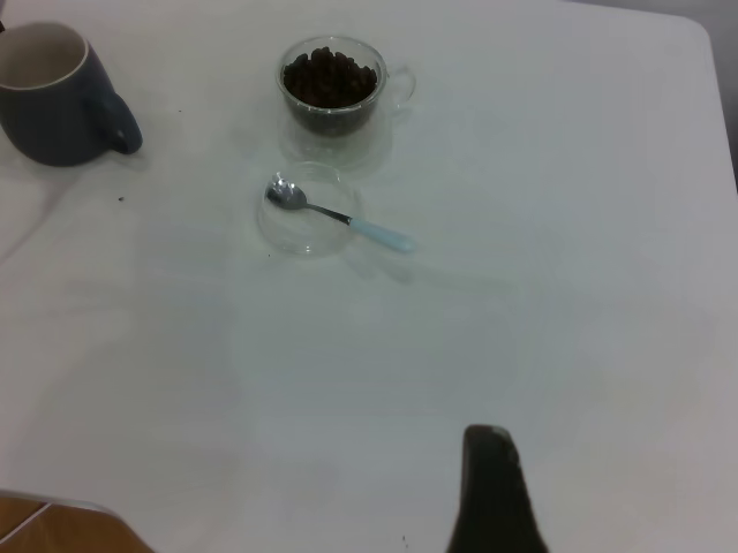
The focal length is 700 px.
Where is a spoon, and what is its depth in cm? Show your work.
Position in the image: (285, 195)
Endpoints: (268, 184), (405, 252)
Size in the image = sqrt((405 - 268)^2 + (252 - 184)^2) = 153 px
True size ≈ 12.6 cm
Distance from the camera = focal length * true size / size in the image = 700 * 12.6 / 153 = 57.6 cm
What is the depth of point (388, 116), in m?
0.617
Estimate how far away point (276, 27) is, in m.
0.670
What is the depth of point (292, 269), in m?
0.534
